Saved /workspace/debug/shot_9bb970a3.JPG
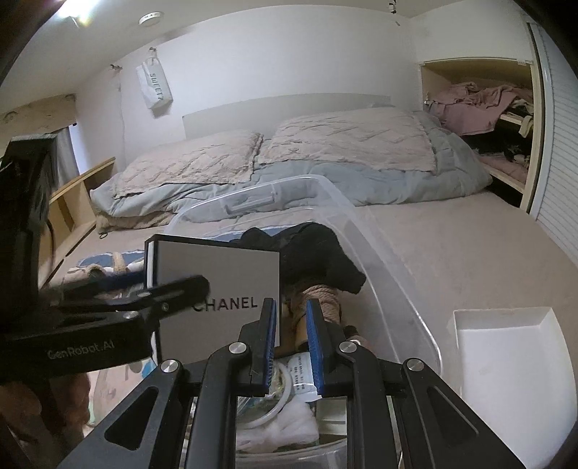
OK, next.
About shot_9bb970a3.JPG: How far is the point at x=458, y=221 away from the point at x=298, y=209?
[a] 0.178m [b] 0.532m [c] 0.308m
[b] 0.532m

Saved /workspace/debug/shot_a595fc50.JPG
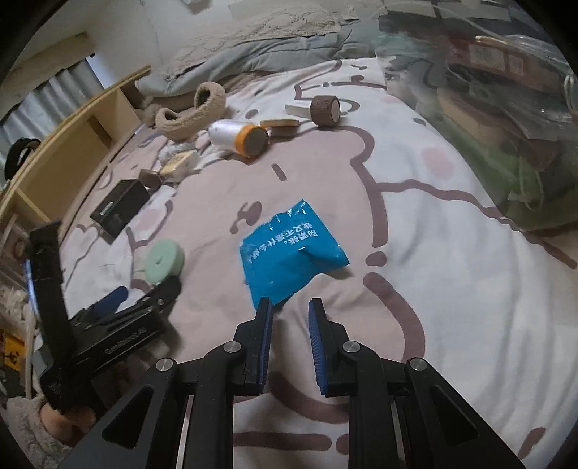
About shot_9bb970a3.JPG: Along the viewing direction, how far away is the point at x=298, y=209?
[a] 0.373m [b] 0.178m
[a] 0.373m

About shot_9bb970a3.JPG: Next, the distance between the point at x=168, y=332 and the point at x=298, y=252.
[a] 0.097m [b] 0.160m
[b] 0.160m

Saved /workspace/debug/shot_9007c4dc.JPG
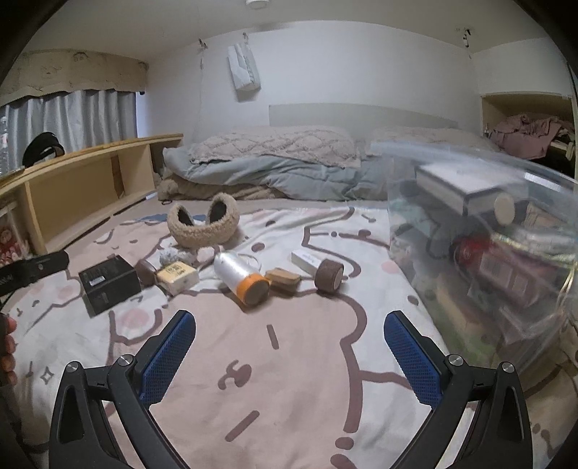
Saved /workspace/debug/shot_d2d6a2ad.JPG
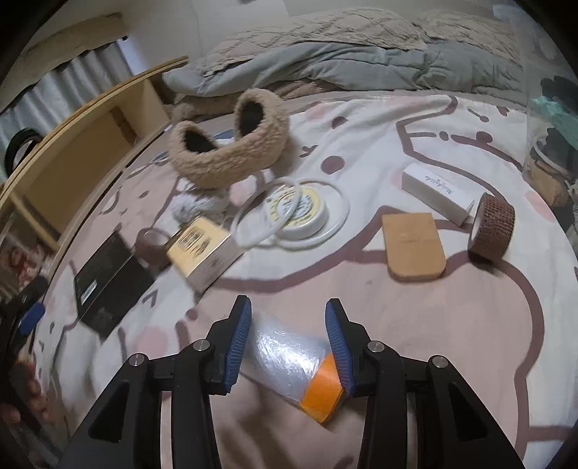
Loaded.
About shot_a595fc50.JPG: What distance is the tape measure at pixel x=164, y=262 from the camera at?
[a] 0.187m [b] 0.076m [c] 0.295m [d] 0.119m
[a] 0.187m

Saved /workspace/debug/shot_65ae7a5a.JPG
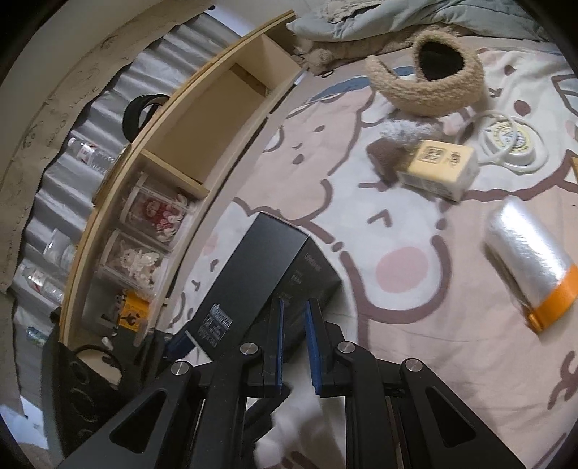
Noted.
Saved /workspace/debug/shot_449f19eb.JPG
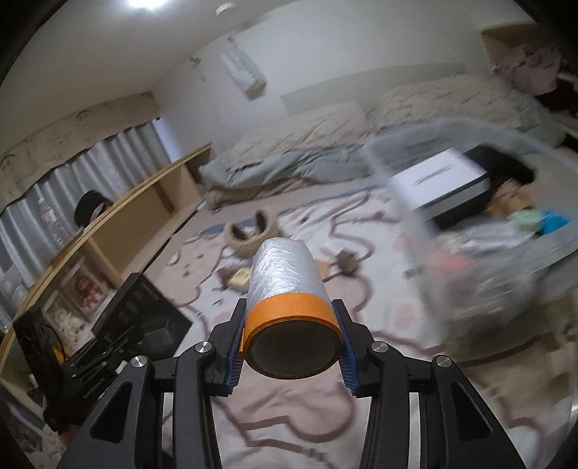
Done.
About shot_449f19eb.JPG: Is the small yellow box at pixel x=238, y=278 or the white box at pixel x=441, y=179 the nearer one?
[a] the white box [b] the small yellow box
[a] the white box

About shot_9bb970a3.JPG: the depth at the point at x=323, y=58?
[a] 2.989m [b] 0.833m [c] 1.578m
[b] 0.833m

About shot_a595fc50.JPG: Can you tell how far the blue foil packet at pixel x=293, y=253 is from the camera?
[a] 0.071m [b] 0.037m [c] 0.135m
[c] 0.135m

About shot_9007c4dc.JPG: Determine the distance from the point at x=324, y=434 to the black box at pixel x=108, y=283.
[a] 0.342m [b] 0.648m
[a] 0.342m

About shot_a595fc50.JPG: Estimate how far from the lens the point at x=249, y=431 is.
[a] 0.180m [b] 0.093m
[b] 0.093m

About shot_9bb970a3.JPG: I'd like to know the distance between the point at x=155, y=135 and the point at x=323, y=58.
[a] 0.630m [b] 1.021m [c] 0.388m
[b] 1.021m

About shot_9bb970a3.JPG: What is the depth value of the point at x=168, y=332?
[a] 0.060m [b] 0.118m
[b] 0.118m

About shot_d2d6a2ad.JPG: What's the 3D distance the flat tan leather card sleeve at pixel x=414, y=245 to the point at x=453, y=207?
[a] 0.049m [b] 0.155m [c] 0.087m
[a] 0.049m

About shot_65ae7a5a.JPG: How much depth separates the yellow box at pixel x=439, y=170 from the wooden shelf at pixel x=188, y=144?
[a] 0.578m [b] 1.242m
[a] 0.578m

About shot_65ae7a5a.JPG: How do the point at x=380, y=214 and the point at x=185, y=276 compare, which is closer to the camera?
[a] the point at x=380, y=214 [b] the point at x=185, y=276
[a] the point at x=380, y=214

